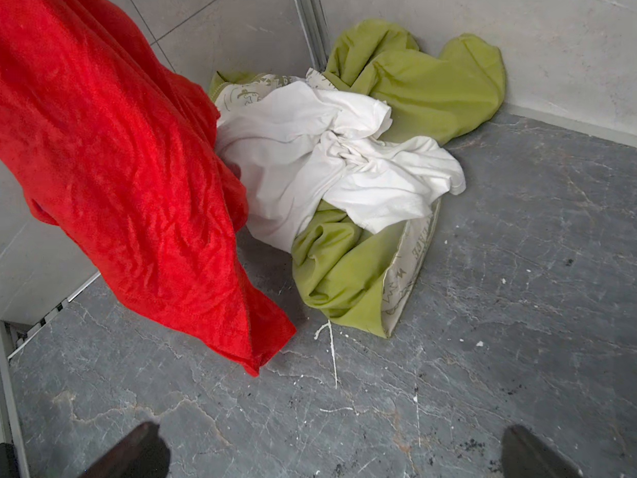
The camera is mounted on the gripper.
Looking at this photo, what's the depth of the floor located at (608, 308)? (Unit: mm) I'd say 301 mm.
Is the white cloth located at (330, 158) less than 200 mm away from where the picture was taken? no
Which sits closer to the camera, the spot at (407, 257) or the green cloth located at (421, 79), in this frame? The spot at (407, 257) is closer.
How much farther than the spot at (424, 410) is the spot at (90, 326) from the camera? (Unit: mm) Approximately 191 mm.
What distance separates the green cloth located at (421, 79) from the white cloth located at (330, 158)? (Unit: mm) Approximately 167 mm.
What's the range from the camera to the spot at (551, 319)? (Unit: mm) Around 311 mm.
